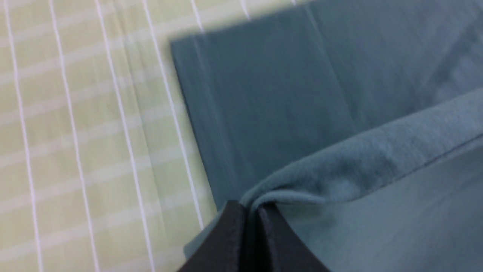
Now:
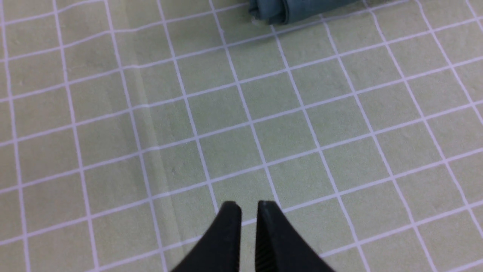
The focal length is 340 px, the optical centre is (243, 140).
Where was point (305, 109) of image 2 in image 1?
out of view
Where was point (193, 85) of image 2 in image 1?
out of view
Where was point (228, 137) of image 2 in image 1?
out of view
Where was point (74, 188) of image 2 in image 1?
out of view
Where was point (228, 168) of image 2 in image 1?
out of view
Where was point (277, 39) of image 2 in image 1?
out of view
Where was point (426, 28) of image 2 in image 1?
out of view
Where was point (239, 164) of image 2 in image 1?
out of view
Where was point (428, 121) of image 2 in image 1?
out of view
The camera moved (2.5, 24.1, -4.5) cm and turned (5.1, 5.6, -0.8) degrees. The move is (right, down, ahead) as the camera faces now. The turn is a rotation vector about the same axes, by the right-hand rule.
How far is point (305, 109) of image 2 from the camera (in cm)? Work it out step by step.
In image 1: out of view, so can't triangulate
Estimated depth ≈ 30.0 cm
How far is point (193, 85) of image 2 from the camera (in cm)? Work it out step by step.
In image 1: out of view, so can't triangulate
Estimated depth ≈ 30.4 cm
